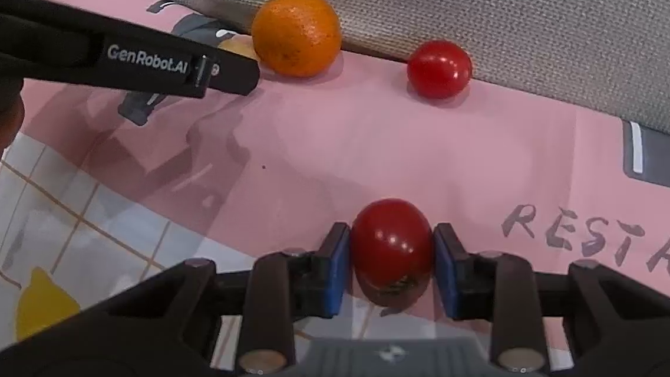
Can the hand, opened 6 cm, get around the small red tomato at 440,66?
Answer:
Yes.
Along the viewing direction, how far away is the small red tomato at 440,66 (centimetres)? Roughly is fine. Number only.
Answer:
21
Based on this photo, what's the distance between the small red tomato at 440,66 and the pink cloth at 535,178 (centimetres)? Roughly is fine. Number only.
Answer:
7
